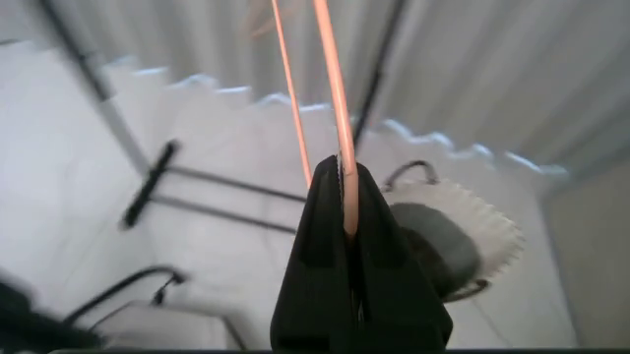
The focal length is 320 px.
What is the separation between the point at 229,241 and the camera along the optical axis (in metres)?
1.170

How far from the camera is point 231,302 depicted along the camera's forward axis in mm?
1068

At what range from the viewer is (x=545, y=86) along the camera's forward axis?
1.175 meters

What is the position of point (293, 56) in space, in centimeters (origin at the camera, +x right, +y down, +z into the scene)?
(-6.8, -49.3, 132.1)

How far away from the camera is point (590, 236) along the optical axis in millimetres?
1170

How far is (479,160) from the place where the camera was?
1516mm

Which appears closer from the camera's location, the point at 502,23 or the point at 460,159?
the point at 502,23

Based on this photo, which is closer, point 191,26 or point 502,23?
point 502,23

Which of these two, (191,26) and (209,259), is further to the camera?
(191,26)

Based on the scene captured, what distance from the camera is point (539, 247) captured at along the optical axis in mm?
1306

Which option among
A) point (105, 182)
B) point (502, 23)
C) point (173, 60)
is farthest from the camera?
point (173, 60)

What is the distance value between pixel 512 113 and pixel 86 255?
5.636 ft

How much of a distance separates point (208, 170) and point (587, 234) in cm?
150.6

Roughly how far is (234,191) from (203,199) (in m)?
0.124

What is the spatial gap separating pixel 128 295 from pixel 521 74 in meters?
1.584

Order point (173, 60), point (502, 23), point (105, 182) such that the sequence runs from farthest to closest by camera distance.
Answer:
1. point (173, 60)
2. point (105, 182)
3. point (502, 23)

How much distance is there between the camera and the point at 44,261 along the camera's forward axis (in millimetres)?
1067

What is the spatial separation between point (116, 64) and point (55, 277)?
1030mm

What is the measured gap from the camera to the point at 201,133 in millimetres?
1418

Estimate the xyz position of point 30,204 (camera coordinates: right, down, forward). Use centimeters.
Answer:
(-103.6, 10.9, 116.6)

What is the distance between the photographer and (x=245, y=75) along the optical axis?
1459mm

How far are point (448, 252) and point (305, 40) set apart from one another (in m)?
0.935

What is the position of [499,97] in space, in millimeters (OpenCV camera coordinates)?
(758, -309, 1256)
